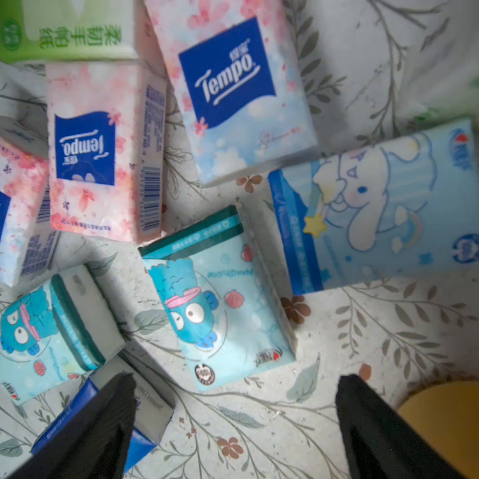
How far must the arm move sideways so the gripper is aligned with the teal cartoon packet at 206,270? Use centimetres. Left by 1.6 centimeters
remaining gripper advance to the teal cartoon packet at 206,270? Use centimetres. 4.1 centimeters
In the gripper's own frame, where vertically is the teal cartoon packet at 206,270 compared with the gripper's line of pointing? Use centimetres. Up by 1.9 centimeters
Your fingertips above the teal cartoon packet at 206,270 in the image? No
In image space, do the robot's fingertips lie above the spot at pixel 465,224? No
